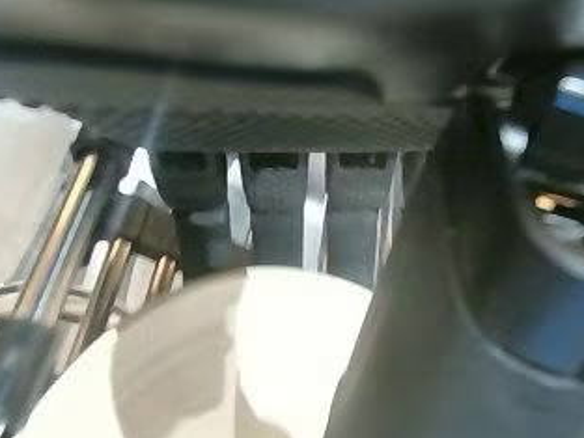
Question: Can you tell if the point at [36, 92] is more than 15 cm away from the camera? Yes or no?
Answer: no

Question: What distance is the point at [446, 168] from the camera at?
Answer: around 5.8 cm

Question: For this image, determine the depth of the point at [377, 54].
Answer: around 5.7 cm

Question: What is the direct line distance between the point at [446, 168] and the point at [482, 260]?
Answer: around 1.1 cm

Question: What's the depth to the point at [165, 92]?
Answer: around 6.6 cm

